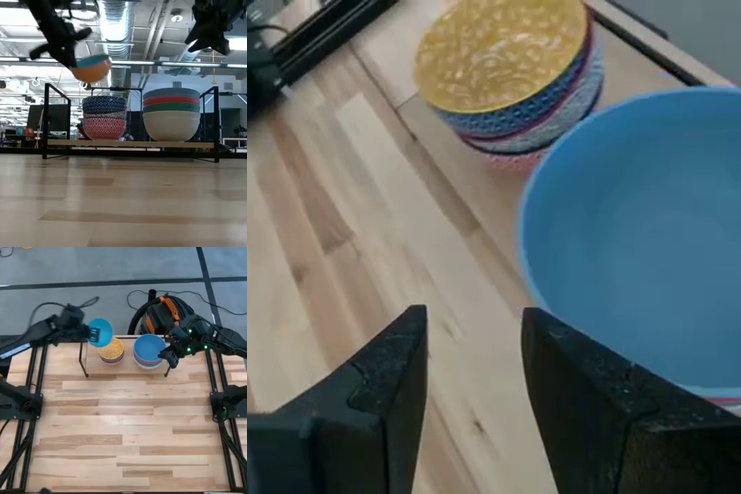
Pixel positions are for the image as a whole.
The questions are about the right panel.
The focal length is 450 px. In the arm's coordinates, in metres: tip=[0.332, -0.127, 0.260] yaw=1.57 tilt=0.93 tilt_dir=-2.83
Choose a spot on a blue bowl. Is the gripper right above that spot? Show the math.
Blue bowl: pixel (691, 240)
Going straight down, the gripper lands at: (590, 442)
Offset right in the image ~ 0.081 m
Offset up in the image ~ 0.090 m
Image right, in the arm's axes = (cos(yaw), sin(yaw)) = (cos(1.57), sin(1.57)) = (0.001, 1.000)
Image up, in the arm's axes = (-sin(yaw), cos(yaw)) = (-1.000, 0.001)
Move = offset right * image right + offset up * image up = 0.081 * (0.001, 1.000) + 0.090 * (-1.000, 0.001) = (-0.090, 0.081) m
Target = tip + move = (0.332, -0.127) + (-0.090, 0.081) = (0.242, -0.046) m
Length of the move = sqrt((-0.090)**2 + 0.081**2) = 0.121 m
Lined up (within 0.02 m)? 0.121 >= 0.02, so no
